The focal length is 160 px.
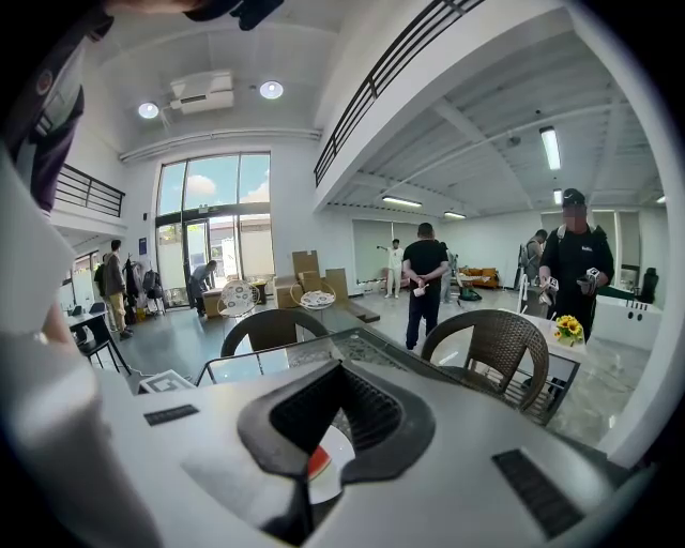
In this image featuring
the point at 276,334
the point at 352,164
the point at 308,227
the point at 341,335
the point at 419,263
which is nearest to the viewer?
the point at 341,335

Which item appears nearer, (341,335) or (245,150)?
(341,335)

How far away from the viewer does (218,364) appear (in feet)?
1.292

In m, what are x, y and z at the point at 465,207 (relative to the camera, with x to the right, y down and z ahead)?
(3.369, -2.019, 3.677)

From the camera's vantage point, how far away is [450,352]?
162.3 cm

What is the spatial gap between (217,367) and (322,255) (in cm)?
389.1

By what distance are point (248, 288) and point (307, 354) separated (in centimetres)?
166.8

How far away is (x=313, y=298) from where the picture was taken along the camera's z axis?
1.801m

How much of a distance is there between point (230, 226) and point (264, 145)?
2273 millimetres

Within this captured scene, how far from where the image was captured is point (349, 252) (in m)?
4.421

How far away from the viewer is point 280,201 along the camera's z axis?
11.766 ft

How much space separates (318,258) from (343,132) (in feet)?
9.316

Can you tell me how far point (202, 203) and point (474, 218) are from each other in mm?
7595

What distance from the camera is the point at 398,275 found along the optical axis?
4.010 metres

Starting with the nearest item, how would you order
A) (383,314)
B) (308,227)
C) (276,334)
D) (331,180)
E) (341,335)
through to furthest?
(341,335), (276,334), (331,180), (383,314), (308,227)

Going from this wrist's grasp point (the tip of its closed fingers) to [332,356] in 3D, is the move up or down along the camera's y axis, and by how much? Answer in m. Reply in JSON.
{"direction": "down", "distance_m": 0.184}

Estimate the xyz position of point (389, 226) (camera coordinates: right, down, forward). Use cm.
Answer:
(139.8, -165.5, 481.5)

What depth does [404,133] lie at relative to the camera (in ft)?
4.966

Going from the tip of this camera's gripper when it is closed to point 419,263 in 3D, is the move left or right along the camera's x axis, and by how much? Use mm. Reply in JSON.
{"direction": "right", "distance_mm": 825}

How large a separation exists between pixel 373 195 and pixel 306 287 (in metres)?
2.640

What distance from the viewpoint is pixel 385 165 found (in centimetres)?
227.8

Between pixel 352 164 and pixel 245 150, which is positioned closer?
pixel 352 164

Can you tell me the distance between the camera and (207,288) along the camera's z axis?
10.884 ft

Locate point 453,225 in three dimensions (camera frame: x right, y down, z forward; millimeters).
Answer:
(3681, -1829, 4714)

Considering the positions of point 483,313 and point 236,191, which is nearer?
point 483,313

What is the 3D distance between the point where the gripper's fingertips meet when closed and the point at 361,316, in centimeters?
274.5

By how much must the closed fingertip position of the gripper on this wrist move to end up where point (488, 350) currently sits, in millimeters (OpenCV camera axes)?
(618, 249, 409)
